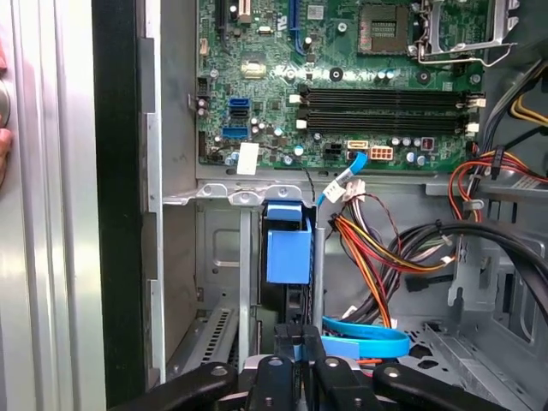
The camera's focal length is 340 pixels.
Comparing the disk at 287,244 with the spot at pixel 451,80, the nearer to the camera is the disk at 287,244.
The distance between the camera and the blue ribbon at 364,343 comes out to 0.155 m.
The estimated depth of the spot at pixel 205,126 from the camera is 0.298 m.
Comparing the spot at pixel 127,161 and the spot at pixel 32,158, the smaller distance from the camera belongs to the spot at pixel 127,161.
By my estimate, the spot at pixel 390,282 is 0.266 m from the camera.
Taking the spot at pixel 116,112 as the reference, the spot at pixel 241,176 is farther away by 0.163 m.
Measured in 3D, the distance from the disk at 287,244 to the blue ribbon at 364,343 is 0.058 m.
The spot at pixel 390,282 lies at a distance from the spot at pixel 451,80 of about 0.182 m.
